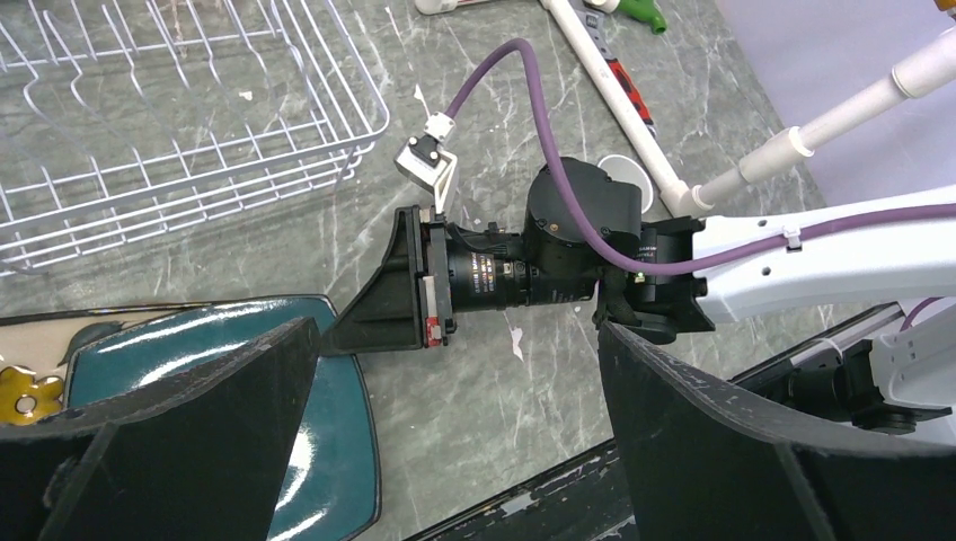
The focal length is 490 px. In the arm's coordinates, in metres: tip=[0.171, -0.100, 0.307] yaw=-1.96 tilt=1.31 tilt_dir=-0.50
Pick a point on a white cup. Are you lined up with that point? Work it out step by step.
White cup: at (616, 160)
Spot straight below the gripper: (350, 415)
Offset right in the picture ≈ 0.234 m
Offset up in the picture ≈ 0.260 m
Picture right, in the arm's axes = (cos(yaw), sin(yaw)) = (cos(-1.96), sin(-1.96)) = (-0.379, -0.925)
Picture up, in the arm's axes = (-sin(yaw), cos(yaw)) = (0.925, -0.379)
Move = offset right × picture right + offset up × picture up = 0.234 × (-0.379, -0.925) + 0.260 × (0.925, -0.379) = (0.152, -0.315) m
Goal = tip + move = (0.171, -0.100) + (0.152, -0.315) = (0.323, -0.415) m
Distance to move = √(0.152² + (-0.315)²) = 0.350 m
Lined up (within 0.02 m)? 0.350 ≥ 0.02, so no
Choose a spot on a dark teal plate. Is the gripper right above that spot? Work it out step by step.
Dark teal plate: at (329, 498)
Spot straight below the gripper: (350, 415)
Offset right in the picture ≈ -0.008 m
Offset up in the picture ≈ -0.056 m
Picture right, in the arm's axes = (cos(yaw), sin(yaw)) = (cos(-1.96), sin(-1.96)) = (-0.379, -0.925)
Picture up, in the arm's axes = (-sin(yaw), cos(yaw)) = (0.925, -0.379)
Move = offset right × picture right + offset up × picture up = -0.008 × (-0.379, -0.925) + (-0.056) × (0.925, -0.379) = (-0.049, 0.029) m
Goal = tip + move = (0.171, -0.100) + (-0.049, 0.029) = (0.122, -0.071) m
Distance to move = √((-0.049)² + 0.029²) = 0.057 m
Lined up (within 0.02 m)? 0.057 ≥ 0.02, so no
